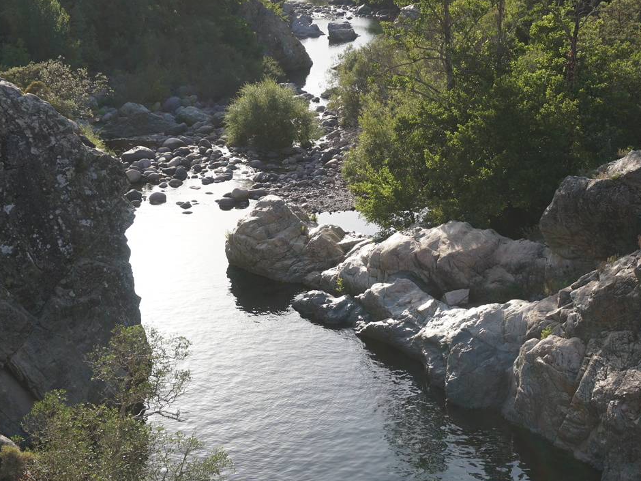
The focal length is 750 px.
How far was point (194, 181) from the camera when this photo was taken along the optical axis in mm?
58403

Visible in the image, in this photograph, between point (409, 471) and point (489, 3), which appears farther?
point (489, 3)

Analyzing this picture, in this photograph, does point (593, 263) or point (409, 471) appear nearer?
point (409, 471)

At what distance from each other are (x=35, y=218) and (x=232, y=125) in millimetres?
40978

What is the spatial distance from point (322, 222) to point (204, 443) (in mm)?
23942

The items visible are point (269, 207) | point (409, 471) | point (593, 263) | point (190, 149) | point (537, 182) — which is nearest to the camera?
point (409, 471)

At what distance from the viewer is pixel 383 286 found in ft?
121

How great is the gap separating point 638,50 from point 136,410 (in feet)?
114

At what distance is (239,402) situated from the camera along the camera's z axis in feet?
100

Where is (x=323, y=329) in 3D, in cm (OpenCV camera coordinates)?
(15, 444, 3722)

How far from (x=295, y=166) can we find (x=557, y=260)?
31.8m

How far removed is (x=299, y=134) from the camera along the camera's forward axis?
6513cm

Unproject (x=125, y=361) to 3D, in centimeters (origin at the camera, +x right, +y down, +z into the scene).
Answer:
(-570, 351, 2172)

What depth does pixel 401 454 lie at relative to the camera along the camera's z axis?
2728 centimetres

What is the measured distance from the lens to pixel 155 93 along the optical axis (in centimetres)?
7734

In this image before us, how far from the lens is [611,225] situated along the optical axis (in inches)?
1195

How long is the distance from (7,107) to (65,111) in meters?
15.6

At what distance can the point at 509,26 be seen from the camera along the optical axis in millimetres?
47715

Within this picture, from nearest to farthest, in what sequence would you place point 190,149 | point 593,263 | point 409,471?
1. point 409,471
2. point 593,263
3. point 190,149

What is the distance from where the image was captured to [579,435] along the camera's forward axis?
2618 centimetres

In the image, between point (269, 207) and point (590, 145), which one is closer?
point (590, 145)

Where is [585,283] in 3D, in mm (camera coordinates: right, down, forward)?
(10140, 1637, 28690)

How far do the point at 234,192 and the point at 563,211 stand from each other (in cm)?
2813
